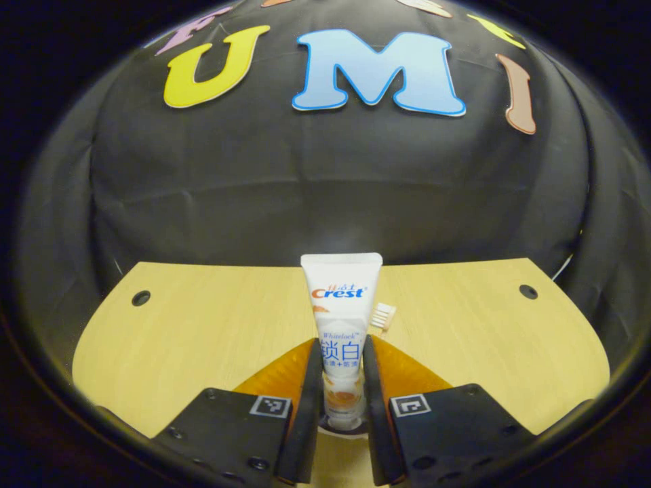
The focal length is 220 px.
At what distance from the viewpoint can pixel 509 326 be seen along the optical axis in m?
0.212

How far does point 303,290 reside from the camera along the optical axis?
0.370 meters

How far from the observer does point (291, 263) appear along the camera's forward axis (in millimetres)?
558

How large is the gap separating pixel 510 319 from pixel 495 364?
0.103 m

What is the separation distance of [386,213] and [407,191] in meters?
0.074

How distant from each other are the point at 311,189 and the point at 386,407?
45.5 centimetres

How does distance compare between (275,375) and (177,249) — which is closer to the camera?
(275,375)

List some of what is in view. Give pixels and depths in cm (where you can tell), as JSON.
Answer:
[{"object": "toothbrush", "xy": [383, 316]}, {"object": "white toothpaste tube", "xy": [342, 291], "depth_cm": 9.9}]

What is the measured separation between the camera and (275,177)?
448 millimetres

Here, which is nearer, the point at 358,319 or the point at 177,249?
the point at 358,319

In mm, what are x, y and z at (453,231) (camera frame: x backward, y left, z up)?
(-480, -322, 38)

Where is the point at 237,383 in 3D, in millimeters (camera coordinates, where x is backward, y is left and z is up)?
(-197, 111, -193)

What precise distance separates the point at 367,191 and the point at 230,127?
34.8 cm

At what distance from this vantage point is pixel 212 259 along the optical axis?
568 millimetres

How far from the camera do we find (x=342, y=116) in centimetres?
36.7

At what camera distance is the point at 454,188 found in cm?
41.6

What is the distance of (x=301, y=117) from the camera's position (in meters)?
0.371

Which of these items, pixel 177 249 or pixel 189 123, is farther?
pixel 177 249
